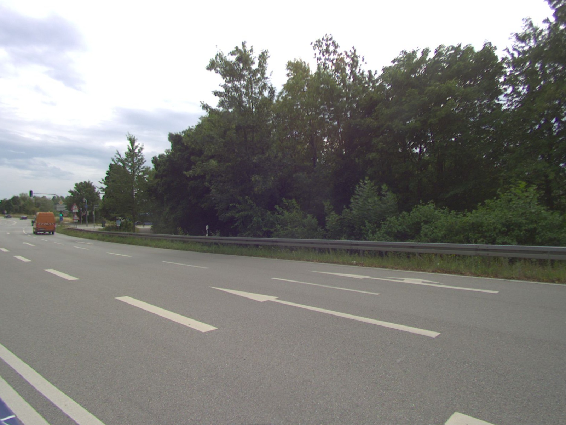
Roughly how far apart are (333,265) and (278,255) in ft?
11.1

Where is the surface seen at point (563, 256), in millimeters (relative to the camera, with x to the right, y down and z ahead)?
(6694, 1025, 8942)

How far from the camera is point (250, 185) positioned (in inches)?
714

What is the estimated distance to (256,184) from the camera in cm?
1832

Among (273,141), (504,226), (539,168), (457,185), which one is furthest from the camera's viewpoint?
(273,141)

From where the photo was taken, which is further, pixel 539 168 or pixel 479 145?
pixel 479 145

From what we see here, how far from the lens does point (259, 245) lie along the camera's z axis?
52.8 feet

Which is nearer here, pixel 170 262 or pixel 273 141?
pixel 170 262

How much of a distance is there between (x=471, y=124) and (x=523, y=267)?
9706 millimetres

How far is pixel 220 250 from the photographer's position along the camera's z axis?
1706cm

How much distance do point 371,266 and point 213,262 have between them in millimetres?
5775

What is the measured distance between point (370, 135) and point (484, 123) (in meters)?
5.24

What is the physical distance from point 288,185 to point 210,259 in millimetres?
12925

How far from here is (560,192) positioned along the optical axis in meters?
17.2

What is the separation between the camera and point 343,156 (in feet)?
72.7

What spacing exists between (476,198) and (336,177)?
9.08m

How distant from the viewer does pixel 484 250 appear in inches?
397

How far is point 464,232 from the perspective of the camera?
11.7 m

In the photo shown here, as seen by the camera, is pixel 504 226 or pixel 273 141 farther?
pixel 273 141

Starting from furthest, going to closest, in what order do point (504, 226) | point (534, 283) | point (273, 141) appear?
point (273, 141)
point (504, 226)
point (534, 283)

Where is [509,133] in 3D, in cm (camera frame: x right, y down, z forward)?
(1089, -371, 1785)

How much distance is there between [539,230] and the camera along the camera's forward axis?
1064 cm

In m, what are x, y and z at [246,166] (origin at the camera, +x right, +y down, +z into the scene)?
(-2.12, -2.54, 20.20)
